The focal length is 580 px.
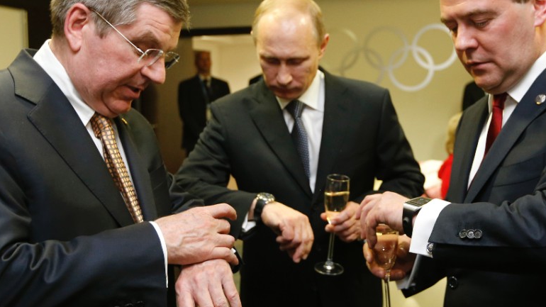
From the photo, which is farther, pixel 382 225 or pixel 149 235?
pixel 382 225

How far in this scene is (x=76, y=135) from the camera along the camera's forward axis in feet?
4.82

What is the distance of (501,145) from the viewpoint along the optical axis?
1.60 m

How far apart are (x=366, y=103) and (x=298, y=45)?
396 millimetres

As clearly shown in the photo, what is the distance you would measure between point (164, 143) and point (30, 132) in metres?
8.53

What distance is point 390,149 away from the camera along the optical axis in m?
2.52

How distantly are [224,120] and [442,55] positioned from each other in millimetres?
6608

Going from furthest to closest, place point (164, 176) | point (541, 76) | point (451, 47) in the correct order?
point (451, 47) > point (164, 176) > point (541, 76)

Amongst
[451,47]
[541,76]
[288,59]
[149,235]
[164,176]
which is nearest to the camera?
[149,235]

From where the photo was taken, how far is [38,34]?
710cm

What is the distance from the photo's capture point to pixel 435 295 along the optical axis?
3.94 metres

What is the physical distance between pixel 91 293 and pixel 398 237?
93 cm

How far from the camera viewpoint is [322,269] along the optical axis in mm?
2283

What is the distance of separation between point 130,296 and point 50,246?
0.67 feet

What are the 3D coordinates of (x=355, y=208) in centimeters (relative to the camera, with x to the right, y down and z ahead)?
(31, 20, 217)

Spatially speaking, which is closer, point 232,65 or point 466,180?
point 466,180

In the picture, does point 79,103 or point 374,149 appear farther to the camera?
point 374,149

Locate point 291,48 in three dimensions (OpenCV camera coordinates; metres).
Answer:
(0.07, -0.43, 2.38)

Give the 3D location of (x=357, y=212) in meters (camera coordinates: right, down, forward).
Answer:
(0.26, 0.18, 1.77)

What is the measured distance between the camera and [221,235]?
4.84 ft

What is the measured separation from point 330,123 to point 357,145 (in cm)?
15

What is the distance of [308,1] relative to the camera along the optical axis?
2504mm

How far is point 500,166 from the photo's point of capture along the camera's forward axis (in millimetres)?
1584
